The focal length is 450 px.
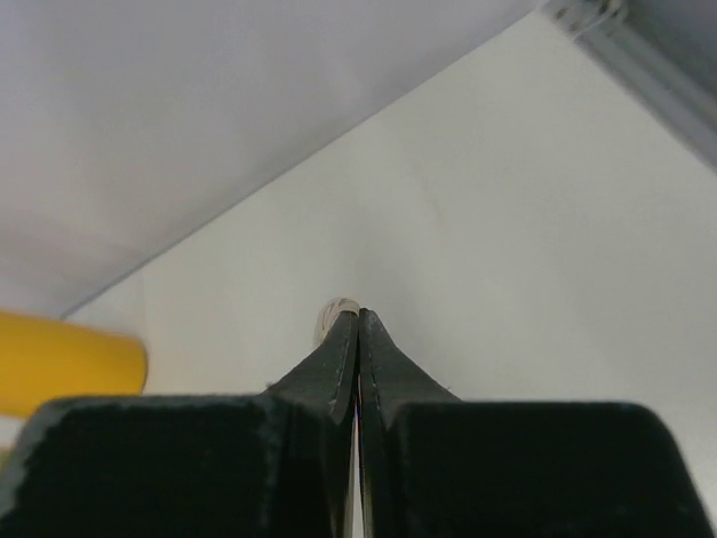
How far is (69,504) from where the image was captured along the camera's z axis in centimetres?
2.9

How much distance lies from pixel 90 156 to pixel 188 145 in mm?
110

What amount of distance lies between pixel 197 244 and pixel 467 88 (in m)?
0.438

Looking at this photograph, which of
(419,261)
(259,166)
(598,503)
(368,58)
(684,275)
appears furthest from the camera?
(259,166)

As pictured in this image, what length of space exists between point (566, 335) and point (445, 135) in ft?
0.925

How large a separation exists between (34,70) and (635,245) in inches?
23.32

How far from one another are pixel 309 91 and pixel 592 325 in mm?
410

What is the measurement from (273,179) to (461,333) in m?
0.359

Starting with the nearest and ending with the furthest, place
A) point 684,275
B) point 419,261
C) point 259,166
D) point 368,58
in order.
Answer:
1. point 684,275
2. point 419,261
3. point 368,58
4. point 259,166

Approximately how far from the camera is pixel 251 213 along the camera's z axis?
64.1 centimetres

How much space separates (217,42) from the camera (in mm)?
461

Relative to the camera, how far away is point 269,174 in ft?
2.065

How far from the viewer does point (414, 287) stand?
0.480 metres

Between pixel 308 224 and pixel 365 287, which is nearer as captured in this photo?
pixel 365 287

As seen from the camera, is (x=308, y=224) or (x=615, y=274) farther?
(x=308, y=224)

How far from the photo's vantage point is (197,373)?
563 mm

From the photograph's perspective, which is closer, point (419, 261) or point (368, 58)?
point (419, 261)

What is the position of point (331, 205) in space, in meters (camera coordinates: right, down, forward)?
(-0.036, -0.084, 0.581)

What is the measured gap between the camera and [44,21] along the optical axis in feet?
1.301

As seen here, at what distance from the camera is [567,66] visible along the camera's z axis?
507 millimetres

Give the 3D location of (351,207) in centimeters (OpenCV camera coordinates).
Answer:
(-0.9, -7.9, 56.3)

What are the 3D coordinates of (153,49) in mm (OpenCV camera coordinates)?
(-208, -222, 445)

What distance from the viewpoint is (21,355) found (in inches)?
17.71
